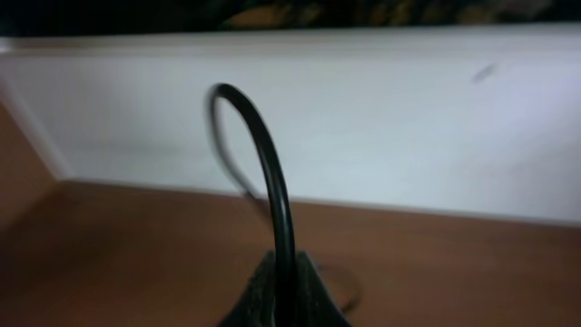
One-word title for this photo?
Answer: Cable
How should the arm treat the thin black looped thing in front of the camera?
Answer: Gently, without snagging or kinking it
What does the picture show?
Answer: A dark, blurry view of a black cable-like loop rising in front of a brown surface, with a wide pale panel or wall behind it.
How far is the white wall at 409,127 from the surface at 395,246, in cm? Tell me briefly.
Answer: approx 24.9 cm
Which is farther out, the surface at 395,246 or the surface at 520,31? Tell me briefly.
Answer: The more distant is the surface at 395,246.
Work out how far the surface at 503,83 is from the surface at 140,21. Give it in cm. Tell me briefly.
Answer: Around 75.4 cm.
